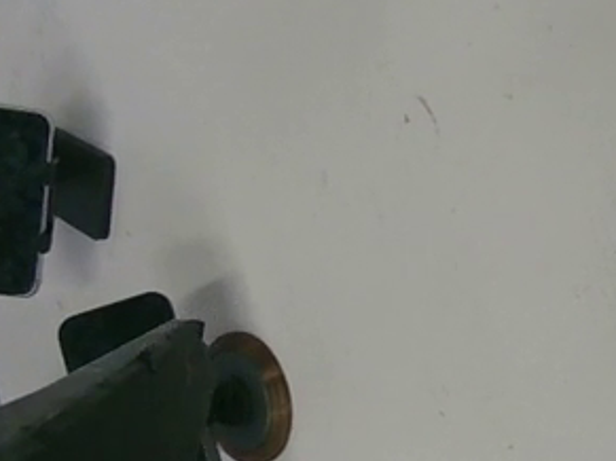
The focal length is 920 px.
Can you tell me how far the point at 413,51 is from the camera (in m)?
0.510

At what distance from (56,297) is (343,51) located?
410 mm

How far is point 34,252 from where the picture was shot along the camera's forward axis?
2.400 ft

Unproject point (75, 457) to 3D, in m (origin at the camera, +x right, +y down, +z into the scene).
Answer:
(-0.024, 0.024, 0.105)

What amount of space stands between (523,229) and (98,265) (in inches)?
16.68

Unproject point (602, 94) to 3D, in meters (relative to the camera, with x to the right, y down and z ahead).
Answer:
(0.142, -0.066, 0.424)

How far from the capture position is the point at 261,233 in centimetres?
62.8

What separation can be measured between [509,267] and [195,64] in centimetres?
28.9

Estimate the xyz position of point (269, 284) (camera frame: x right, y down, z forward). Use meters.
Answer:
(-0.022, 0.036, 0.627)

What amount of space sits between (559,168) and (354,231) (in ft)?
0.503

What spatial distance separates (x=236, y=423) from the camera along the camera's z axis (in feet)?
2.130

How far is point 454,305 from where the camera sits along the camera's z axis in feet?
1.670

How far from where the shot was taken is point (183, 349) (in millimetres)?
140

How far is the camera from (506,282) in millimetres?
480

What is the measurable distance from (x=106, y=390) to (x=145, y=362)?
0.012m

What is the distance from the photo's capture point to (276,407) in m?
0.622

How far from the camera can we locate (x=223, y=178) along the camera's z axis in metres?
0.651

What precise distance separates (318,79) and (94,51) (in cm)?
25.4
